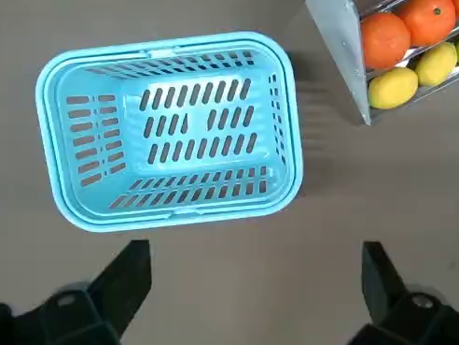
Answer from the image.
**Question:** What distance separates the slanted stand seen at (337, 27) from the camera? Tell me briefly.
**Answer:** Roughly 49.9 cm.

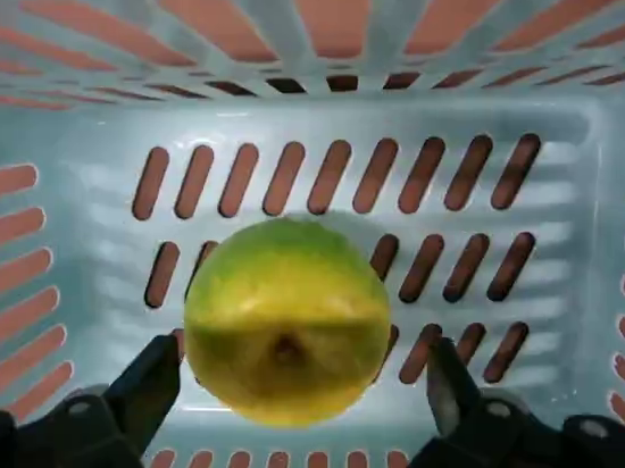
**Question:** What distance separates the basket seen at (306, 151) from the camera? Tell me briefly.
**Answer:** Roughly 20.8 cm.

